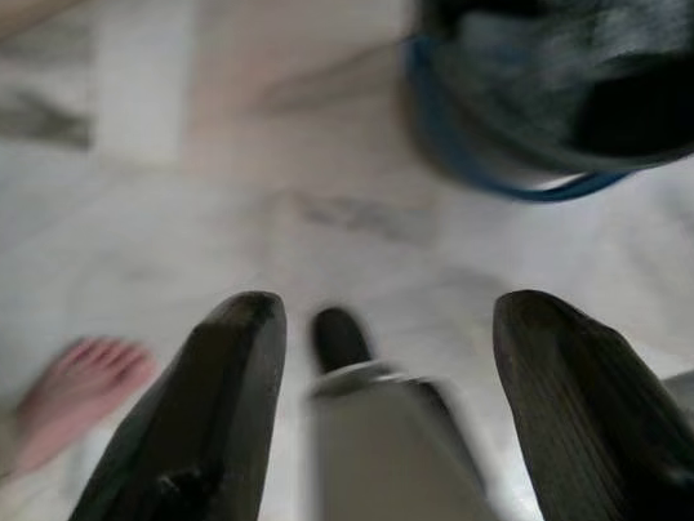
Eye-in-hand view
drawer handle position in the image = not in frame
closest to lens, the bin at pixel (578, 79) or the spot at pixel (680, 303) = the bin at pixel (578, 79)
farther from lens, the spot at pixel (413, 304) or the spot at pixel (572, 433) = the spot at pixel (413, 304)
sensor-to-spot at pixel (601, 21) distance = 43.7 cm
